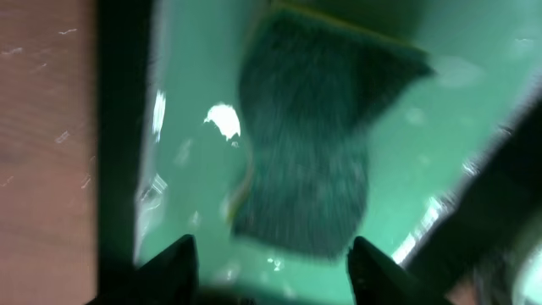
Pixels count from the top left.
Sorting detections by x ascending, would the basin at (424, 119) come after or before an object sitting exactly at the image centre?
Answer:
After
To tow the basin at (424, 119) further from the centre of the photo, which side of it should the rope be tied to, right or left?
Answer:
Right
